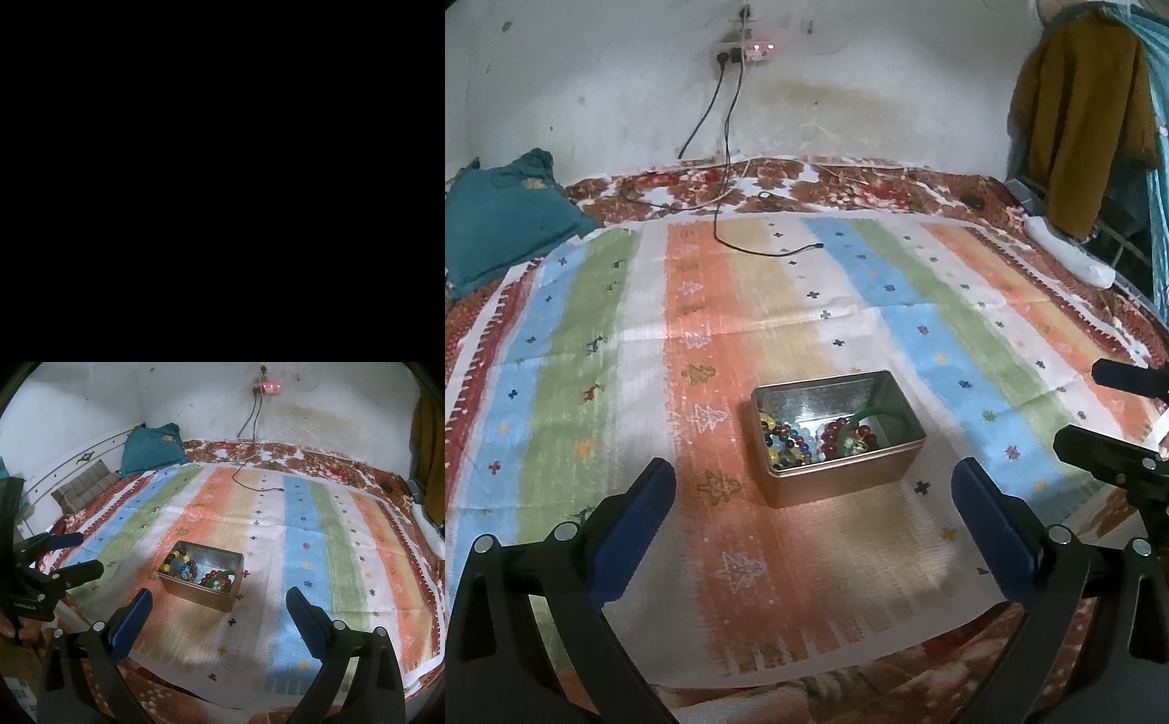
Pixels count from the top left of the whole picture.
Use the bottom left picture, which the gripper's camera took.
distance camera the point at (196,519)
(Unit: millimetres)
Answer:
493 mm
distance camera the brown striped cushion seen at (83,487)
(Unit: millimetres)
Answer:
628 mm
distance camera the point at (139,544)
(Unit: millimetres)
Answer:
424 mm
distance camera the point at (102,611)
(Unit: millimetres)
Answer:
276 mm
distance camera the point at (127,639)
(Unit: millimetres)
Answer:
70 mm
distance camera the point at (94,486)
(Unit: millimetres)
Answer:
674 mm
